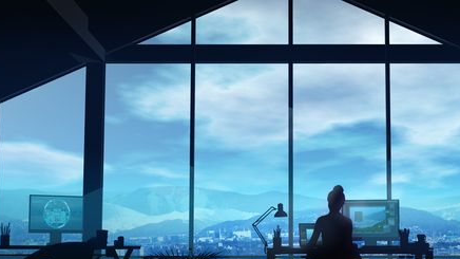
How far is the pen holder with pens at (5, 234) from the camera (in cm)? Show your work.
Edges: (5, 223), (5, 246)
True span ≈ 26.2 cm
Span in pixels = 246 − 223 = 23 px
Focal length ≈ 600 px
Depth = focal length × true span / span in pixels = 600 × 26.2 / 23 = 683.5 cm
